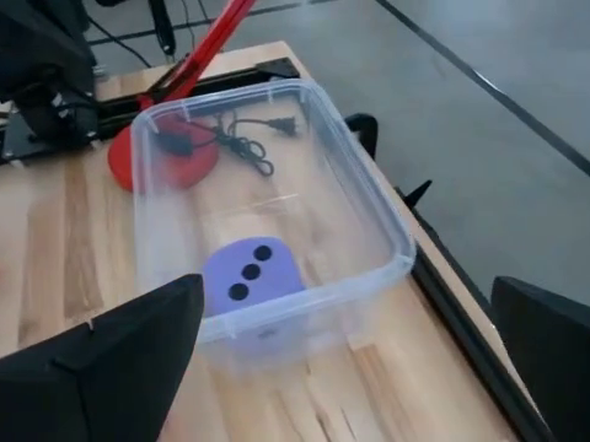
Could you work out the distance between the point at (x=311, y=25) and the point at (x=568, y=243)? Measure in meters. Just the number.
2.06
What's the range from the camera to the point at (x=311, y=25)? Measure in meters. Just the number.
2.67
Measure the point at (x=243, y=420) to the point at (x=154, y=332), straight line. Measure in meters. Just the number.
0.31
